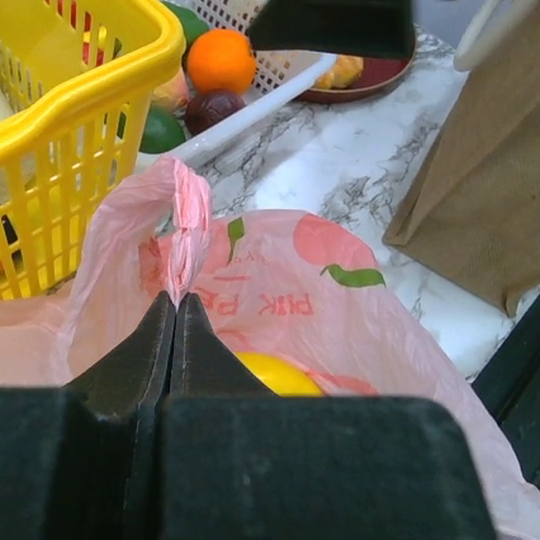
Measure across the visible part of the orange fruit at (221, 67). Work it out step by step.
Real size ≈ 6.4 cm
Edges: (220, 89), (224, 29)
Apparent size = √((224 - 220)² + (89 - 29)²) = 60 px
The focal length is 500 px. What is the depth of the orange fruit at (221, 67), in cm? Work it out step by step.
Depth = focal length · real size / apparent size = 500 · 6.4 / 60 = 53.3 cm
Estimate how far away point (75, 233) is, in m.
0.374
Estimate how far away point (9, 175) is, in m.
0.249
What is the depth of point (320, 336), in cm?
33.5
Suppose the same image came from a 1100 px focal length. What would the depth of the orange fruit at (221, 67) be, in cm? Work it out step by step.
Depth = focal length · real size / apparent size = 1100 · 6.4 / 60 = 117.3 cm
